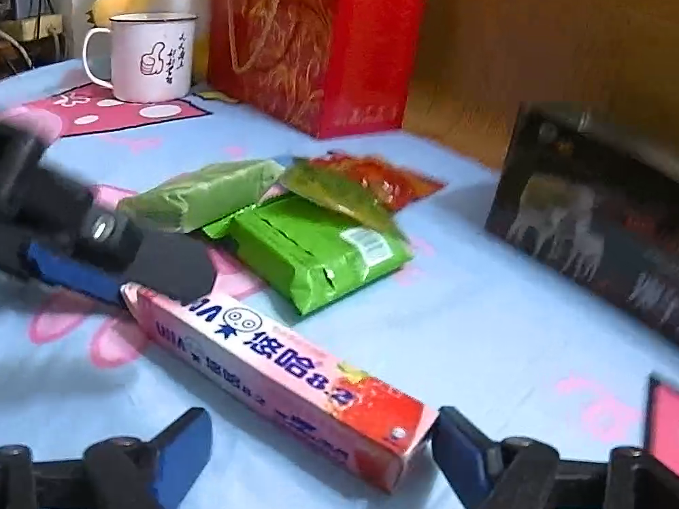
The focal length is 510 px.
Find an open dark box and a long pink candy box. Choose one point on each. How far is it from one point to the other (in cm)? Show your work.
Open dark box: pixel (666, 243), depth ≈ 22.6 cm
Long pink candy box: pixel (285, 379), depth ≈ 15.8 cm
Difference across the image ≈ 20.4 cm
Depth difference = 22.6 - 15.8 = 6.8 cm
Distance = √(difference across the image² + depth difference²) = √(20.4² + 6.8²) = 21.5 cm
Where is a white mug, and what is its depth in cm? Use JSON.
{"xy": [149, 56], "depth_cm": 43.6}
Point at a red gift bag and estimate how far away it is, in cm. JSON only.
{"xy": [319, 12], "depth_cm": 36.8}
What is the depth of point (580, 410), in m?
0.192
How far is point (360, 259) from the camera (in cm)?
23.6
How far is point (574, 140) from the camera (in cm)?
24.9
